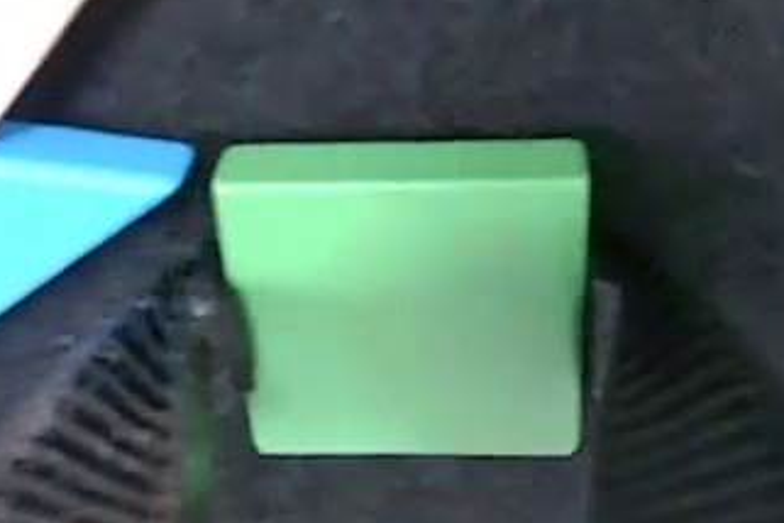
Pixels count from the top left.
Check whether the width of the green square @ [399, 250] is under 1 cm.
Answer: No
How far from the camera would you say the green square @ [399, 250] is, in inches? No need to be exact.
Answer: 4 in
